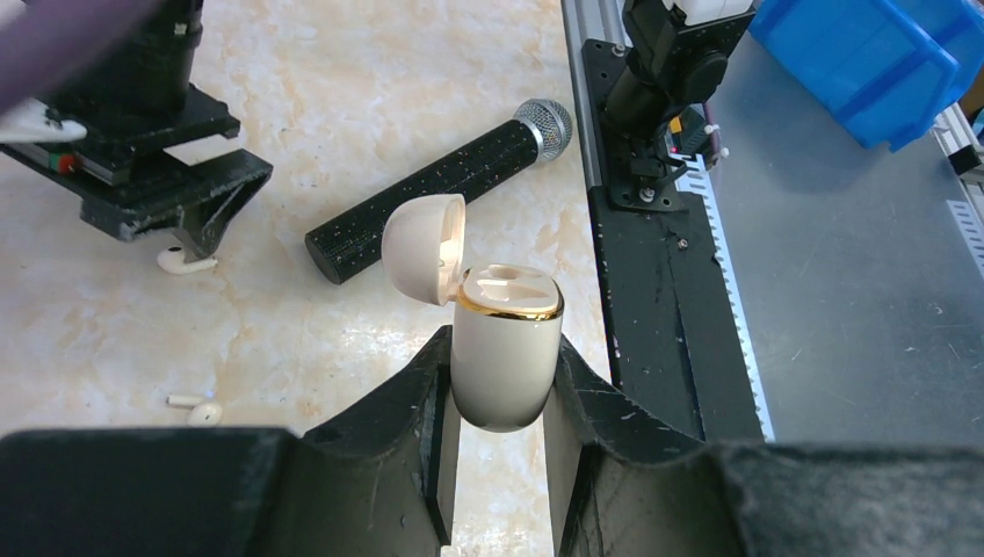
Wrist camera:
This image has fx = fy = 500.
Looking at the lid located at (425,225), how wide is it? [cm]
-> 2.0 centimetres
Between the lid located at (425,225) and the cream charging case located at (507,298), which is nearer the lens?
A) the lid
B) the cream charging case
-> B
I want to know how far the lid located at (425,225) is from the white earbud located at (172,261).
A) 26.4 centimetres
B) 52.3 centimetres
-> A
